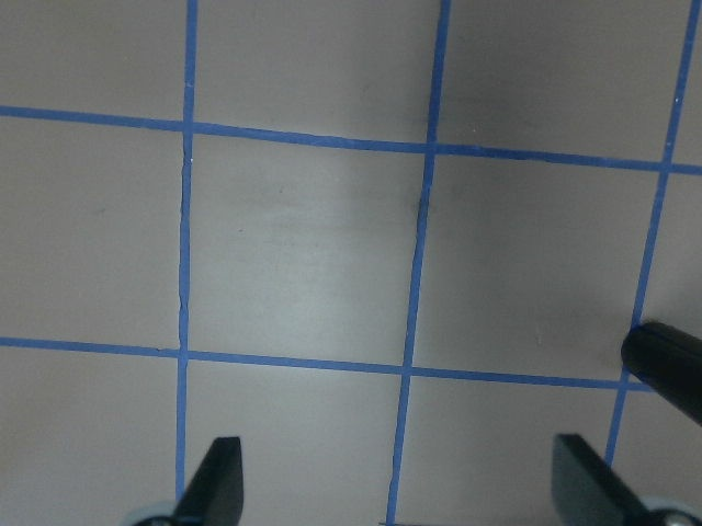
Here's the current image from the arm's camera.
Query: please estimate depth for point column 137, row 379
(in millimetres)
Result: About 552 mm.
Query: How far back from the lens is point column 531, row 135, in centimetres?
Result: About 51.0 cm.
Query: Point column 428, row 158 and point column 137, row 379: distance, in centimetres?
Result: About 39.1 cm.
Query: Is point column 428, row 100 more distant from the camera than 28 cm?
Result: Yes.
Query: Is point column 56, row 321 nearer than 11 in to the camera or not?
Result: No.
